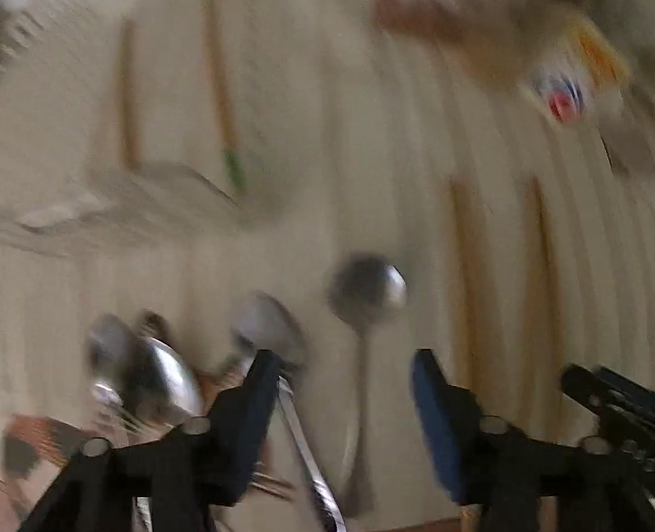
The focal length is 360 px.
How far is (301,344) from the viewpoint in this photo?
0.192m

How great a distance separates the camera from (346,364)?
0.191m

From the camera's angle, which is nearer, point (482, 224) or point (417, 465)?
point (417, 465)

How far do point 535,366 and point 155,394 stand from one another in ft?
0.760

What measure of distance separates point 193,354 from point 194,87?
180 millimetres

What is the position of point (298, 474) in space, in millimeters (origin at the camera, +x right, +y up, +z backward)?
(-18, -119, -178)

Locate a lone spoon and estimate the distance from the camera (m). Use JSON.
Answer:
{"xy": [367, 300], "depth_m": 0.197}

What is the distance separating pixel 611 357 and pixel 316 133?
0.258m

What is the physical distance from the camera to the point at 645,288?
0.646 feet

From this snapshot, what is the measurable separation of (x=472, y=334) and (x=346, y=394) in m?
0.080

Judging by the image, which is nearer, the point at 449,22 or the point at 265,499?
the point at 265,499

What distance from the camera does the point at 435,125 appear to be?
215 millimetres

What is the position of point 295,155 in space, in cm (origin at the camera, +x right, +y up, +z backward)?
(-2.0, 6.7, -21.1)

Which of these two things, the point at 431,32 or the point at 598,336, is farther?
the point at 431,32

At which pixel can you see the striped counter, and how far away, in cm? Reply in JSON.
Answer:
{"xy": [398, 131], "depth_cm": 21.4}

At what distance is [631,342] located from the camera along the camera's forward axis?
191 millimetres

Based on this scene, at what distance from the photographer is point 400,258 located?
0.658ft

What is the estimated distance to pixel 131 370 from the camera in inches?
7.41

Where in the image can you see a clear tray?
(68,218)

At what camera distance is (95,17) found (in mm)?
241
